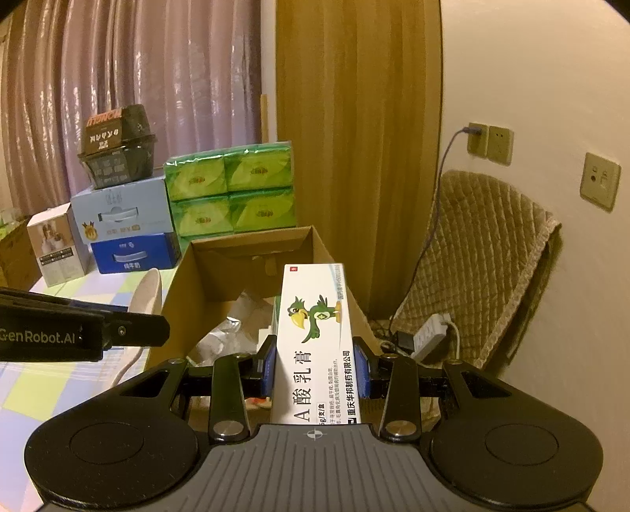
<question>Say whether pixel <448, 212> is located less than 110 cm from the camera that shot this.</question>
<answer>yes</answer>
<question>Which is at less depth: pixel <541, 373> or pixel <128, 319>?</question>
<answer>pixel <128, 319></answer>
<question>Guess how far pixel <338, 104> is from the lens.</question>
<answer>71.3 cm</answer>
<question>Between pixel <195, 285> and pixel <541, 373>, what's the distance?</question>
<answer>77.1 cm</answer>
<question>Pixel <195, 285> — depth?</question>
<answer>46.6 cm</answer>
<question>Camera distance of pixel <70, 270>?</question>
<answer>59.0 cm</answer>
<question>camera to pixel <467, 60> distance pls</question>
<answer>58.0 cm</answer>
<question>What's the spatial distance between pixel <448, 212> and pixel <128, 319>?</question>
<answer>80.5 cm</answer>
